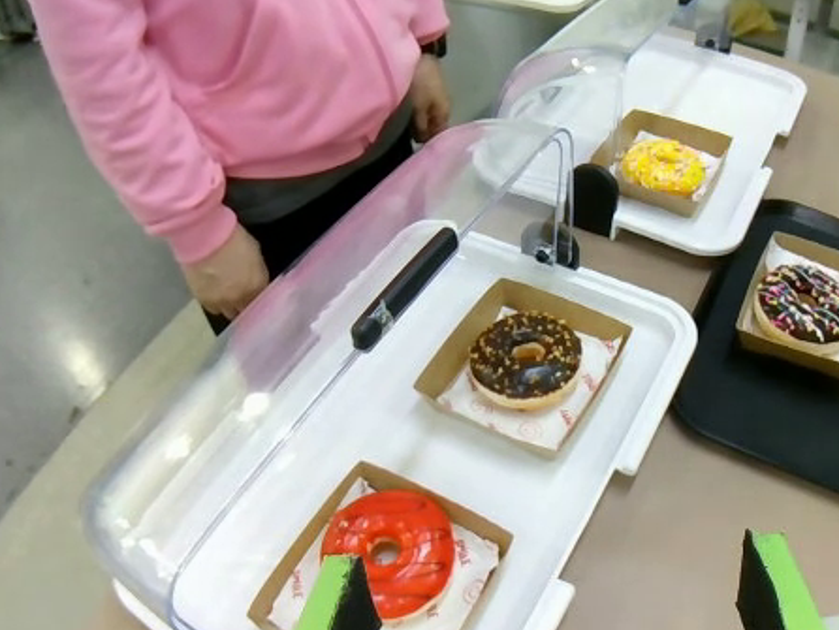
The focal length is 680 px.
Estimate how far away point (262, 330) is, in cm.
36.1
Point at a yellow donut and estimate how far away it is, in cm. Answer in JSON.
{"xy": [664, 166], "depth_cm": 71.8}
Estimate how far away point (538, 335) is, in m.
0.569
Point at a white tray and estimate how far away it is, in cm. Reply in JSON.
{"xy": [736, 96], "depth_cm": 86.7}
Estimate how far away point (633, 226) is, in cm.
67.2
